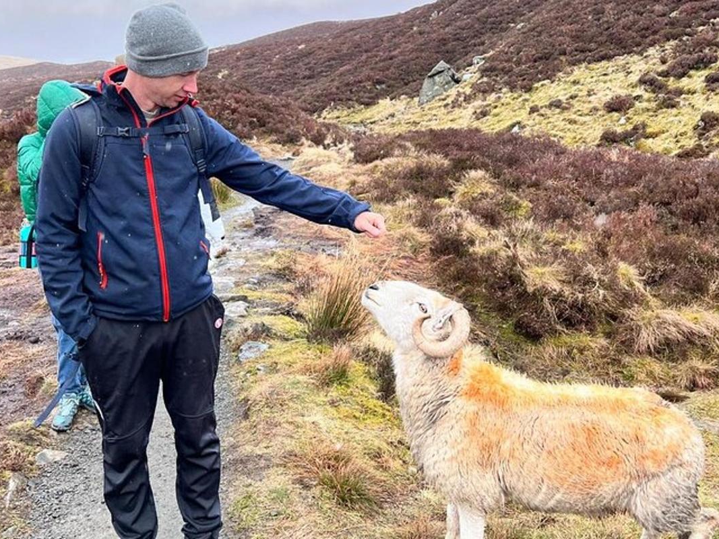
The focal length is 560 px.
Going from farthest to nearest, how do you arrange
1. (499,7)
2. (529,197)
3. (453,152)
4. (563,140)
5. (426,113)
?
(499,7) → (426,113) → (563,140) → (453,152) → (529,197)

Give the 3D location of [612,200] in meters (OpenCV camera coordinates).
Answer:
(5.08, -1.38, 11.23)

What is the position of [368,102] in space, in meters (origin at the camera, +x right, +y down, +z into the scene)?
(0.59, -10.30, 34.72)

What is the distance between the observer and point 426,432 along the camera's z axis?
329 centimetres

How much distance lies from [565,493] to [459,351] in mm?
928

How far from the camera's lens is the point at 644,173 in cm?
1245

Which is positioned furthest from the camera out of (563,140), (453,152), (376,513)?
(563,140)

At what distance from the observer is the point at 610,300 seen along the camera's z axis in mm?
7847

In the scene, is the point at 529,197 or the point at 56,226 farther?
the point at 529,197

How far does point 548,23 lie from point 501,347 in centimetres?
2874

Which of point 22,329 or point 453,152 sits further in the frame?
point 453,152

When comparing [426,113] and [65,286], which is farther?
[426,113]

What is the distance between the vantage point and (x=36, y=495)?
3871mm

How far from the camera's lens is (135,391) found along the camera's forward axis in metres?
2.78

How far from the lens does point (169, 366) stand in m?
2.88

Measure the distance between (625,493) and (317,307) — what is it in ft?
13.6

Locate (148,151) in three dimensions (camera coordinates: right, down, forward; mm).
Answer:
(-945, -527, 2529)

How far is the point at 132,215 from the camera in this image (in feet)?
8.27

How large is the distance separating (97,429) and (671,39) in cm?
2708

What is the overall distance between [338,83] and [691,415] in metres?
34.7

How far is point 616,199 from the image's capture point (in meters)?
11.3

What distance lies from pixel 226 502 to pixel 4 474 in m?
1.59

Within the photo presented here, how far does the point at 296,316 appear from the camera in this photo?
6.94 m
